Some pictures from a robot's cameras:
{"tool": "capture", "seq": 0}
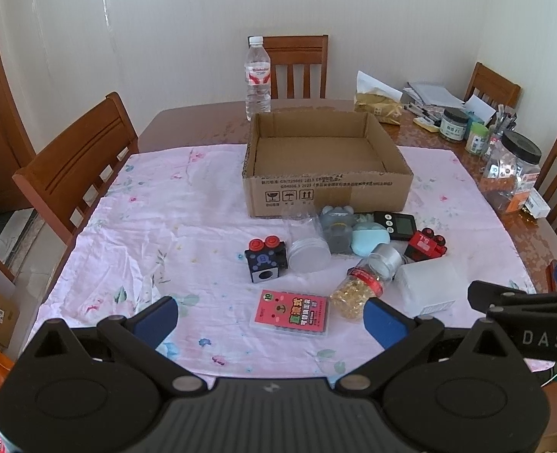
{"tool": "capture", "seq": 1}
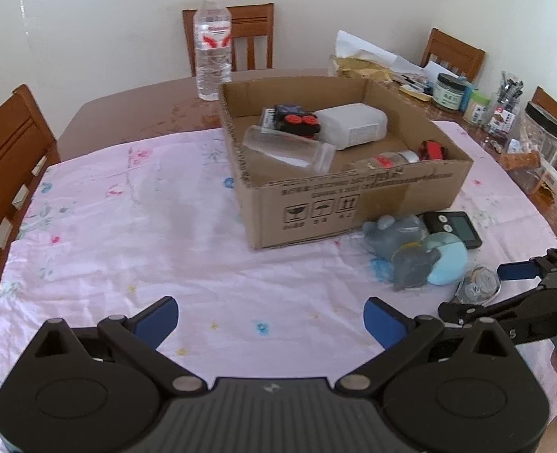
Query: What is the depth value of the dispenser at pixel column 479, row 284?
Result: 22.8 cm
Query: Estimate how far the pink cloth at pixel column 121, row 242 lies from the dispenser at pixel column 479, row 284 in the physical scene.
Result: 36.0 cm
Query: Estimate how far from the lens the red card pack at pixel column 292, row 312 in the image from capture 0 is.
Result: 31.3 cm
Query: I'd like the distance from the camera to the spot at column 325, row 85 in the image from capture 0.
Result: 136.9 cm
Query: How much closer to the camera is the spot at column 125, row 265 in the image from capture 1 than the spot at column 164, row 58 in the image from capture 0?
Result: 97.5 cm
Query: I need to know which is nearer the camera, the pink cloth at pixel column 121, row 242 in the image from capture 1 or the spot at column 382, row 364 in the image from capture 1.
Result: The spot at column 382, row 364 in the image from capture 1
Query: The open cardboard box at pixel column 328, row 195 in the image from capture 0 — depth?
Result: 40.6 cm
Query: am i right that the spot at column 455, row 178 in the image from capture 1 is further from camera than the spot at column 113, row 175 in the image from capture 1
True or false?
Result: False
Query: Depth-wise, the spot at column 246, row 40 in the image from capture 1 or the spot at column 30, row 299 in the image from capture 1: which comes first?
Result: The spot at column 30, row 299 in the image from capture 1
